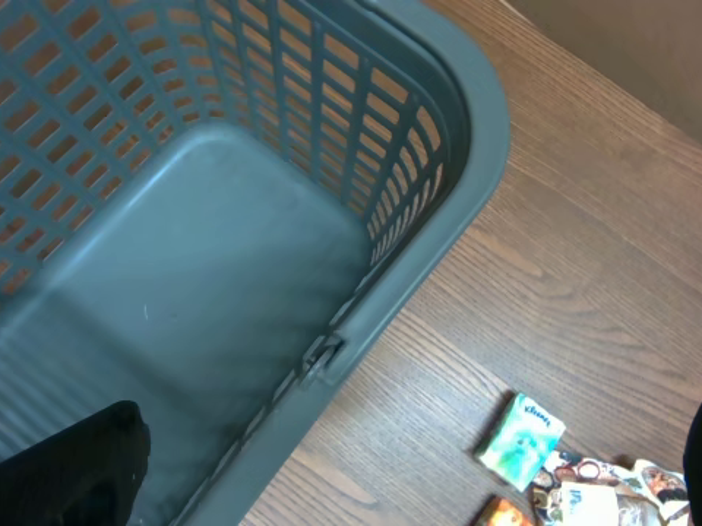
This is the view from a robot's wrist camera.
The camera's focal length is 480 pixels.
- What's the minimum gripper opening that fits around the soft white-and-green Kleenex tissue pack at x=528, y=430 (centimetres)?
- About 5.4 centimetres, judging by the image.
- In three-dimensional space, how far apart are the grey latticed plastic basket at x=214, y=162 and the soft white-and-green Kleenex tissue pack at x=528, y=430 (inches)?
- Somewhere around 15.7 inches.
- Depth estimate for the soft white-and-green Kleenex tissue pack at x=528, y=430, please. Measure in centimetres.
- Close to 44.8 centimetres.
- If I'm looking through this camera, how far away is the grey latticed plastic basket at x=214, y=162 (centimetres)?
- The grey latticed plastic basket at x=214, y=162 sits about 46.6 centimetres away.
